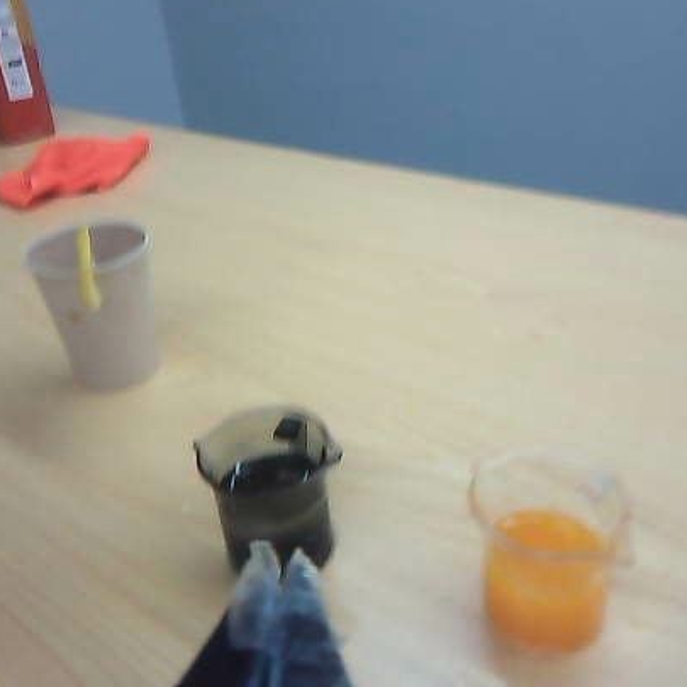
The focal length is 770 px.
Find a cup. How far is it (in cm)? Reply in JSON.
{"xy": [272, 489], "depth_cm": 32.6}
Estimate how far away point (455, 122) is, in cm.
192.5
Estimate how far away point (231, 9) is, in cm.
233.2
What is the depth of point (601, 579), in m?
0.303
